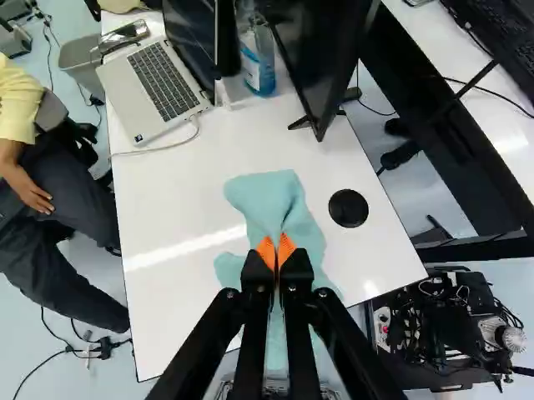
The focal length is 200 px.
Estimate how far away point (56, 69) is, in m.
1.605
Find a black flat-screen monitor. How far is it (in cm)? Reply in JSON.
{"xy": [321, 49], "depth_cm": 31.9}
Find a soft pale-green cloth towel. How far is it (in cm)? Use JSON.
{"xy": [267, 196], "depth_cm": 20.6}
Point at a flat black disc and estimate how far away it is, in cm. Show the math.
Location: (347, 208)
Edge pixels: (328, 208), (368, 208)
Apparent size = 368 - 328 = 40 px
True size ≈ 9.0 cm
Depth = focal length × true size / apparent size = 200 × 9.0 / 40 = 45.0 cm
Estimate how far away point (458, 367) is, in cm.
87.1
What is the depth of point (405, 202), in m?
1.263
